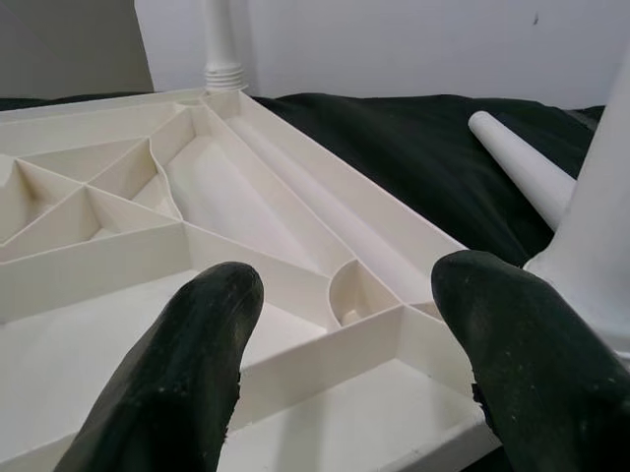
Estimate the distance between the camera and the spot at pixel (68, 301). Measure in millimetres.
=> 204 mm
How far off is the spot at pixel (216, 216) from whoever took this picture (millimetres)?
=> 284 mm
The spot at pixel (365, 216): how much farther than the spot at pixel (226, 296) (millimetres)?
=> 184 mm
What's the camera's distance to the spot at pixel (91, 315) (millimetres)?
=> 199 mm
Is the spot at pixel (308, 284) at a shallower depth than the spot at pixel (116, 209)?
=> yes
